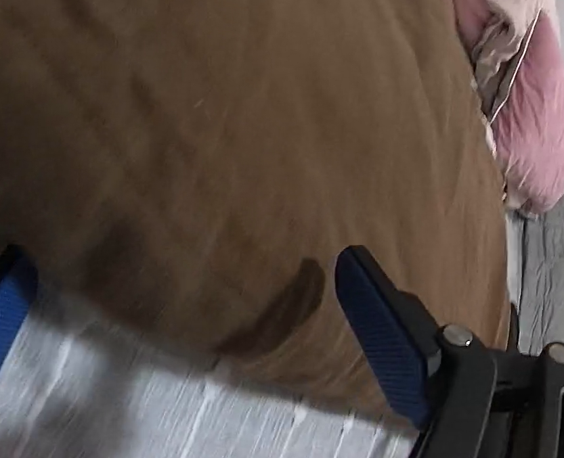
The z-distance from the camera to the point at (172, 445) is 13 centimetres.
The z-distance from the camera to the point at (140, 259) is 9 centimetres.
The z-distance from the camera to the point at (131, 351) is 12 centimetres.
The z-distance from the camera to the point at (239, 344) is 12 centimetres.
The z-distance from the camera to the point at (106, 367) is 11 centimetres.
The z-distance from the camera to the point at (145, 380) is 12 centimetres.
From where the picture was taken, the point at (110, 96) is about 8 centimetres away.
